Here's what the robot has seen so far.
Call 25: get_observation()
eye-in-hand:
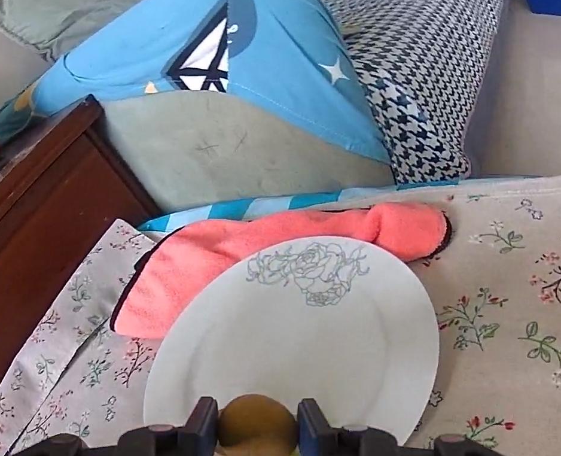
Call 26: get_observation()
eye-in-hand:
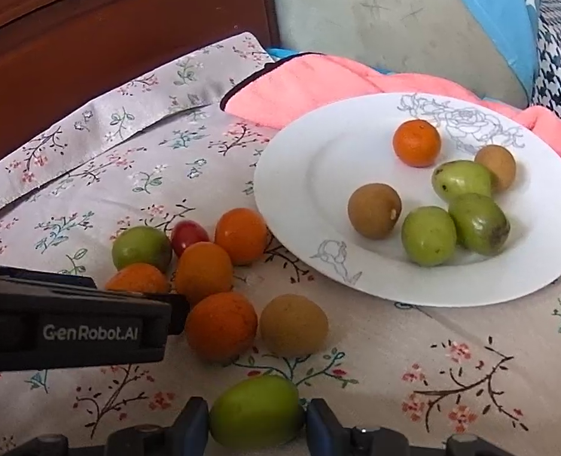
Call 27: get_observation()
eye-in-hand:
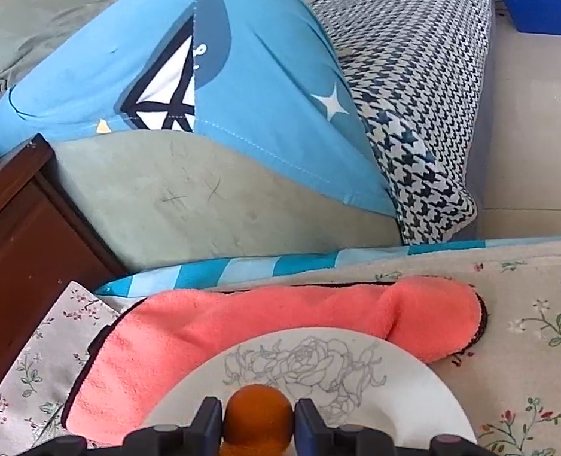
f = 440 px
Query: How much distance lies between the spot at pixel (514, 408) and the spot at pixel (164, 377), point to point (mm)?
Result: 215
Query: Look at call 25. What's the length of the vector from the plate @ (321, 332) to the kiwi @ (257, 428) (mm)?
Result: 169
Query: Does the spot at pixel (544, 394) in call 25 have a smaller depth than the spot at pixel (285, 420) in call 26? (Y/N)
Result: N
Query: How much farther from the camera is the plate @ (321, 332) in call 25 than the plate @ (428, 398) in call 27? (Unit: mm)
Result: 96
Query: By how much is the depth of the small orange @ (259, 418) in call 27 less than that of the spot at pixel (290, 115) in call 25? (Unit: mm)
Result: 266
